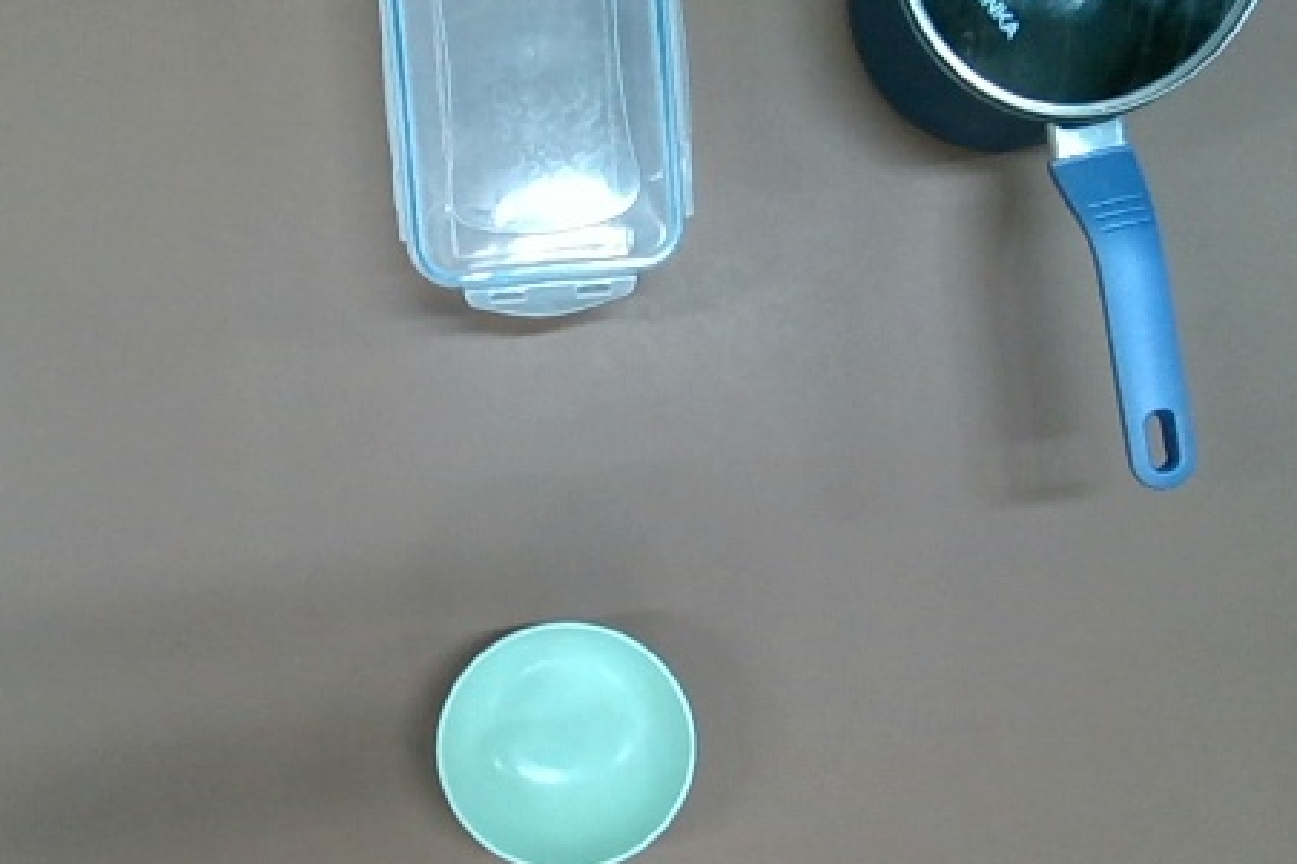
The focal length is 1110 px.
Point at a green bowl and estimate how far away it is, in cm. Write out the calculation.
Position in the image: (569, 747)
Opposite edges: (437, 747), (695, 747)
Size in the image = 695 − 437 = 258 px
Physical size ≈ 13.9 cm
Depth = focal length × physical size ÷ size in the image = 1110 × 13.9 ÷ 258 = 59.8 cm
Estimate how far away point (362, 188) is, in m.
0.587
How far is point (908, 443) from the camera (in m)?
0.604
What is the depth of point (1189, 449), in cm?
51.6
